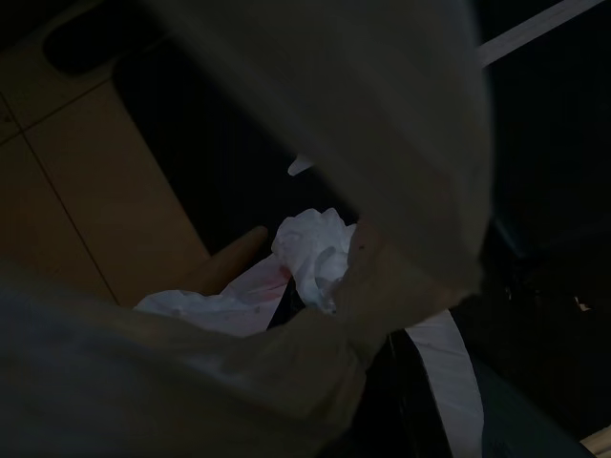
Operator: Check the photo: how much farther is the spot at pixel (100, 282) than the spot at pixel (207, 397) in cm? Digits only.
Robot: 59.3
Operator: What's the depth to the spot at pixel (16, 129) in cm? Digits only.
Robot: 66.2
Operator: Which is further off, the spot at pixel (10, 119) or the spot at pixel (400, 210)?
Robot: spot at pixel (10, 119)
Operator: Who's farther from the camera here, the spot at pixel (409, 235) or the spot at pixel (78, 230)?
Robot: spot at pixel (78, 230)
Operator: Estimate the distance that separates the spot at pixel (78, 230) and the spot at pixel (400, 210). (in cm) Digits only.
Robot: 71.2
